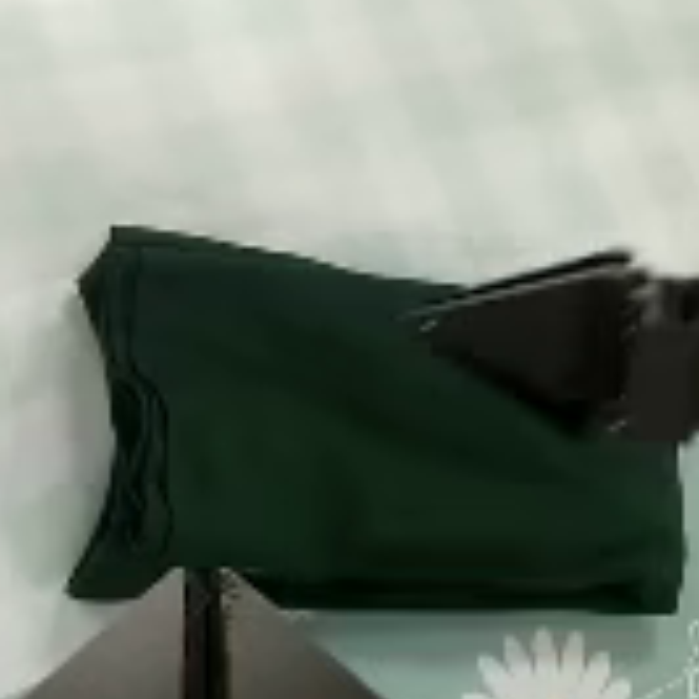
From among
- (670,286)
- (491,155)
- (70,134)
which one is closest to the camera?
(670,286)

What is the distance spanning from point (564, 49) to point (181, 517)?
0.412 metres

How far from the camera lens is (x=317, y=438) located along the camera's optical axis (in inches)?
24.41

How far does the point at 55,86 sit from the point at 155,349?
5.71 inches

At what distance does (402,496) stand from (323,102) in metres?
0.223

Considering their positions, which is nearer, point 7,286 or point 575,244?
point 7,286

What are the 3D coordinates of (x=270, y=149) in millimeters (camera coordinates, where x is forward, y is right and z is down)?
(674, -42, -106)

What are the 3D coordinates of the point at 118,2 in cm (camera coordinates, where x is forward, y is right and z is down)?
(65.6, -12.0, -18.0)

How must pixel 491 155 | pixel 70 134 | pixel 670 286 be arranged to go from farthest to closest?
pixel 491 155 > pixel 70 134 > pixel 670 286

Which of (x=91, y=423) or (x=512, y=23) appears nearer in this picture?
(x=91, y=423)

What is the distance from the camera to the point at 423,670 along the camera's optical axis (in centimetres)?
61.7

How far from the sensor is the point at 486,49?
0.775m

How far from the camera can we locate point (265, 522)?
0.592 meters

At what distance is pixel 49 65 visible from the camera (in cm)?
62.4

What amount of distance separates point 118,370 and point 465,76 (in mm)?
303

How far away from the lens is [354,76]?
2.360ft

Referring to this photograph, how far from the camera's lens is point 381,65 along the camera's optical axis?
731mm

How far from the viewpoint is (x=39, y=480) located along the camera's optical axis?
55.1 centimetres

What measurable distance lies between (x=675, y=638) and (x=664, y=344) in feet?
0.920

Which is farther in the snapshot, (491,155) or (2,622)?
(491,155)

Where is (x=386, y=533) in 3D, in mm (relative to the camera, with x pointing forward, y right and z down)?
(625, 18, 91)

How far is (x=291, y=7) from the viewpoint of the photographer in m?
0.712

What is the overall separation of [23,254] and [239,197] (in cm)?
12.3
